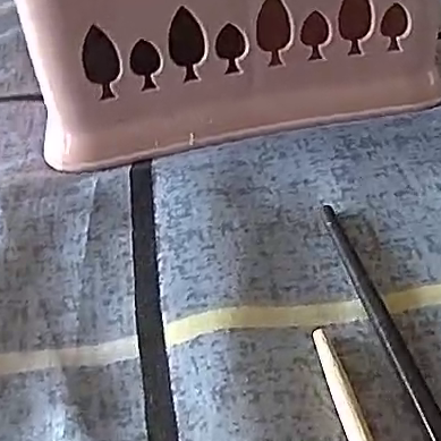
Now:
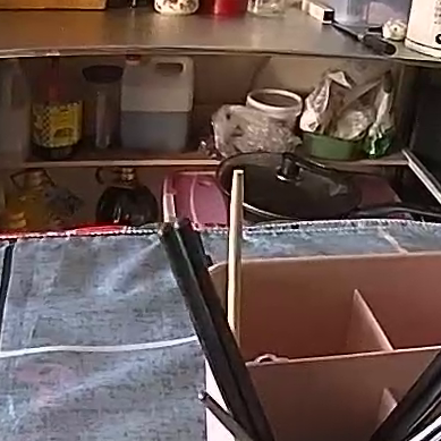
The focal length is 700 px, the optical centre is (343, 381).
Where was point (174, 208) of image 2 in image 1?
hidden
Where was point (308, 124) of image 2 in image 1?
out of view
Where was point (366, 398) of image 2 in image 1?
out of view
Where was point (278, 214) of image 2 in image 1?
out of view
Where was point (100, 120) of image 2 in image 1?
out of view
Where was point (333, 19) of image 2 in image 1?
out of view
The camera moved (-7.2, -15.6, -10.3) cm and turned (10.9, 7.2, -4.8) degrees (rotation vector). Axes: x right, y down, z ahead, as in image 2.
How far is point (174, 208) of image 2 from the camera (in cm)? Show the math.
Match in image 1: hidden, so can't triangulate
Estimated depth ≈ 143.2 cm
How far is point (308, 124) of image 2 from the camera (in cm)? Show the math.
Match in image 1: out of view, so can't triangulate
Estimated depth ≈ 152.0 cm
